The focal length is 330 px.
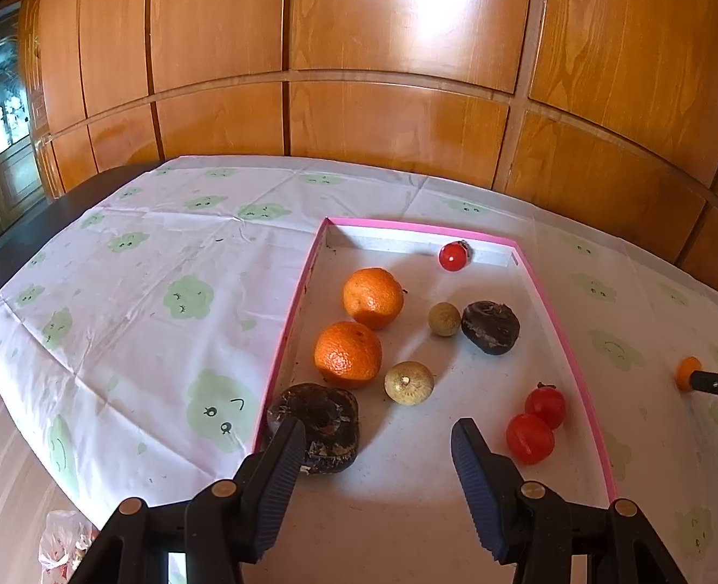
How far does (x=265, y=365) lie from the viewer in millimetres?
209

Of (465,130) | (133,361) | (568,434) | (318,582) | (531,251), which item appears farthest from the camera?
(465,130)

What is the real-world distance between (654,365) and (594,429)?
173mm

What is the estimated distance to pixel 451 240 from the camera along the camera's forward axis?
305 mm

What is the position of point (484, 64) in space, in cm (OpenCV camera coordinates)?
(17.4, -34.1, 37.9)

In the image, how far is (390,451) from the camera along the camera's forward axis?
16.4 cm

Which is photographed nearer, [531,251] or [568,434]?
[568,434]

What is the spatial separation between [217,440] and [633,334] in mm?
383

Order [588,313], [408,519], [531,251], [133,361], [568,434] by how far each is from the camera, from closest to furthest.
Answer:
[408,519] < [568,434] < [133,361] < [588,313] < [531,251]

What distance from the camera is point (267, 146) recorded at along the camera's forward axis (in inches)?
23.08

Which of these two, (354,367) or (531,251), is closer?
(354,367)

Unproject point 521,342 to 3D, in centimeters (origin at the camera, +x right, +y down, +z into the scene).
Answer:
(12.5, 3.6, 23.2)

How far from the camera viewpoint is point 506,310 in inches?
8.73

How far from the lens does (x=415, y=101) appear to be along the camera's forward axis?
45.4 cm

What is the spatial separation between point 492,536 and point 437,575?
9.2cm

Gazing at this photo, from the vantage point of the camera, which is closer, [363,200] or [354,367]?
[354,367]

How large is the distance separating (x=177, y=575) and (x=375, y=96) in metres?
0.595

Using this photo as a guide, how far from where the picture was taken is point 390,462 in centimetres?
15.9

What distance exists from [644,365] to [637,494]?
0.466 ft

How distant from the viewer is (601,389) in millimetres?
205

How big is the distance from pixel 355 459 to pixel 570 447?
135 mm

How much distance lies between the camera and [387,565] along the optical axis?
0.381 feet

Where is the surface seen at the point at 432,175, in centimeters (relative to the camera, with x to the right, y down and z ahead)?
(11.9, -19.6, 52.1)
